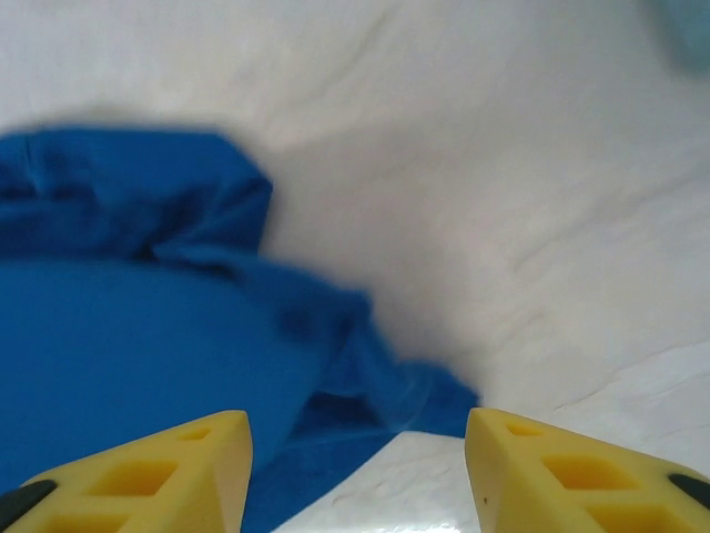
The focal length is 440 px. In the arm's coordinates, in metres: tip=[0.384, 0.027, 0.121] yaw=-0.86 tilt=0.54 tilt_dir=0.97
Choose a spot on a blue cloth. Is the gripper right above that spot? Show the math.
Blue cloth: at (146, 321)
Where the gripper would land: (391, 362)
Error right in the image ≈ -0.112 m
Error up in the image ≈ 0.019 m
Image right, in the arm's axes = (cos(yaw), sin(yaw)) = (cos(-0.86), sin(-0.86)) = (0.652, -0.758)
Image up, in the arm's axes = (-sin(yaw), cos(yaw)) = (0.758, 0.652)
Move = error right × image right + error up × image up = -0.112 × (0.652, -0.758) + 0.019 × (0.758, 0.652) = (-0.059, 0.097) m
Target = tip + move = (0.384, 0.027) + (-0.059, 0.097) = (0.325, 0.124) m
Length of the move = √((-0.059)² + 0.097²) = 0.114 m
Lined up (within 0.02 m)? 0.114 ≥ 0.02, so no
